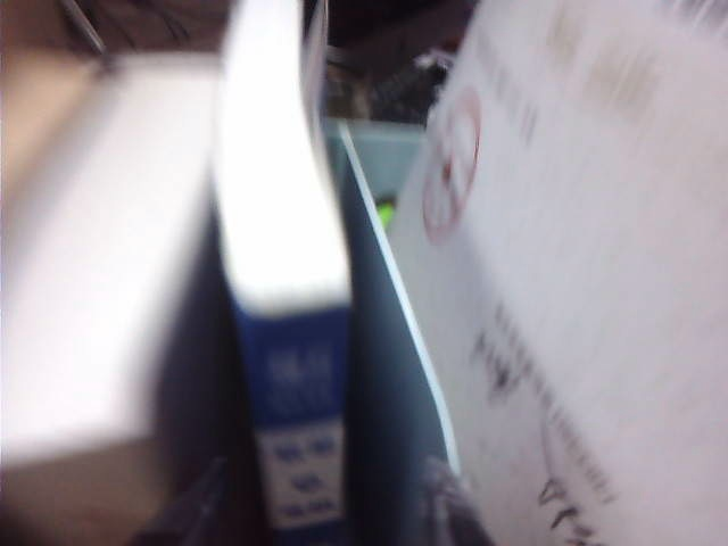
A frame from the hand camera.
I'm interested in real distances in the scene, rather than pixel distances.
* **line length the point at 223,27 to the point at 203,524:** 39.5 inches
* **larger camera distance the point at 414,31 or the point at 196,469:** The point at 414,31
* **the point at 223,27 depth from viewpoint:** 36.5 inches
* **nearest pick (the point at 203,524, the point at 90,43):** The point at 203,524
